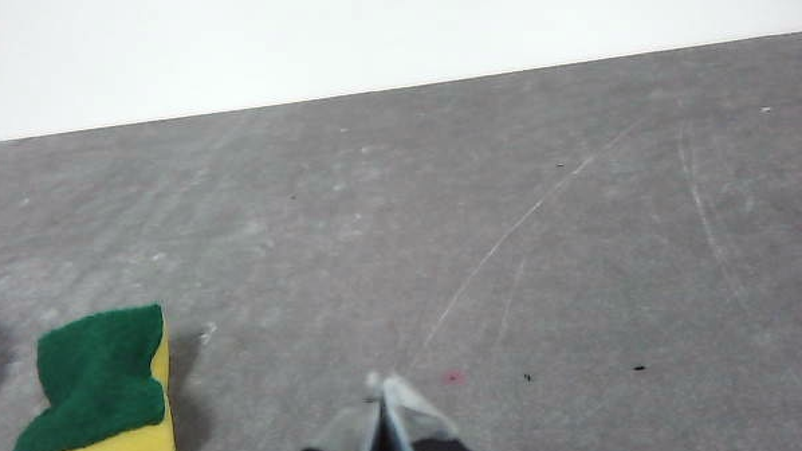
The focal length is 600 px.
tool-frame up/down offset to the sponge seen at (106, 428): 88 millimetres down.
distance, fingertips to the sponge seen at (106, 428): 194 millimetres.
